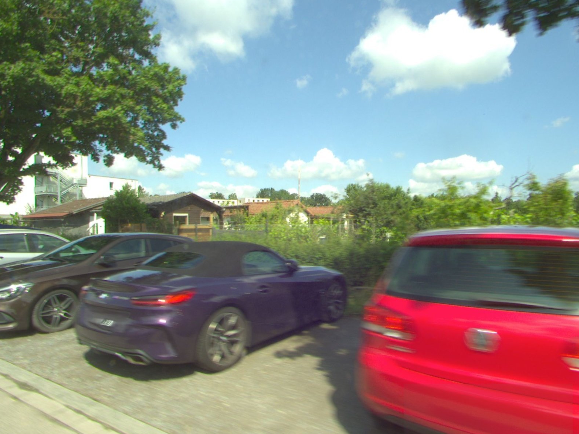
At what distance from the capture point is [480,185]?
1041 centimetres

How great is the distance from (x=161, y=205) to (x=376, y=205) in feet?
32.0

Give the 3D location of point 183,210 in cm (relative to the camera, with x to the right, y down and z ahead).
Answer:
(-526, -29, 1804)

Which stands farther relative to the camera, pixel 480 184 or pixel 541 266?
pixel 480 184

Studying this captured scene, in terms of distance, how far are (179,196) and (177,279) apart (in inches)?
589

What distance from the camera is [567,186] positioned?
900cm

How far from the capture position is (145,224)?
50.1 ft

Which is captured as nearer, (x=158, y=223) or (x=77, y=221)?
(x=158, y=223)

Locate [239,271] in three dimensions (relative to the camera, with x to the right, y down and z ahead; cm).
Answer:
(-60, 62, 427)

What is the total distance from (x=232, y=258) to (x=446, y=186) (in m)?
9.28

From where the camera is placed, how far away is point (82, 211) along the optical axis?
67.9ft

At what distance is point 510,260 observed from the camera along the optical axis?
2091mm

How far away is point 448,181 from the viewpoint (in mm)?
10998

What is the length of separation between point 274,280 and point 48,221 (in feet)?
71.2

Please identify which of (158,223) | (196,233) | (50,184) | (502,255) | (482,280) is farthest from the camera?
(50,184)

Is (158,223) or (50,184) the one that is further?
(50,184)

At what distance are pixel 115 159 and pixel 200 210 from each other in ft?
21.4

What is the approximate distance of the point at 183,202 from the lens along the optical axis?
59.3ft

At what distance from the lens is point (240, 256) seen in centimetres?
440

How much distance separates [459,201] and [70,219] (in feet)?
65.3

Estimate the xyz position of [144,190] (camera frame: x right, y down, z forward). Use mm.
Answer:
(-12523, -2214, 31476)

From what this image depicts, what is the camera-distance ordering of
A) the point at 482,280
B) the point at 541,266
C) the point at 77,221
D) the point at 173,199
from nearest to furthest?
the point at 541,266
the point at 482,280
the point at 173,199
the point at 77,221

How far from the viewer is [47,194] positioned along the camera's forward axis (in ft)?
162
